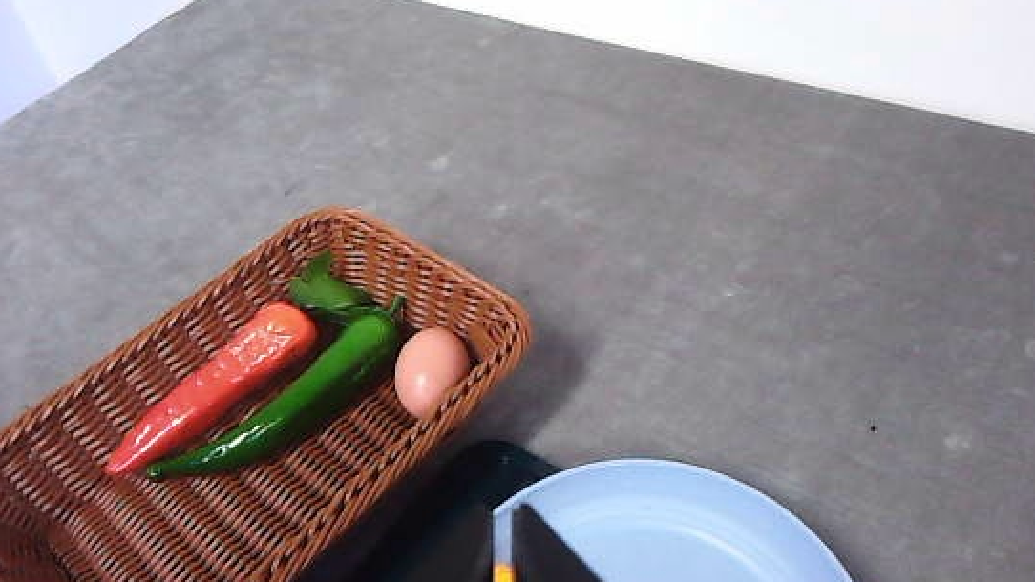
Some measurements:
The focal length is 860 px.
The real-world length of the carrot seen at (x=216, y=384) comes to approximately 13.5 cm.
The estimated width of the carrot seen at (x=216, y=384) is 3.0 cm.
Measured point to point, the green pepper seen at (x=296, y=405) and the carrot seen at (x=216, y=384) are 5.3 cm apart.
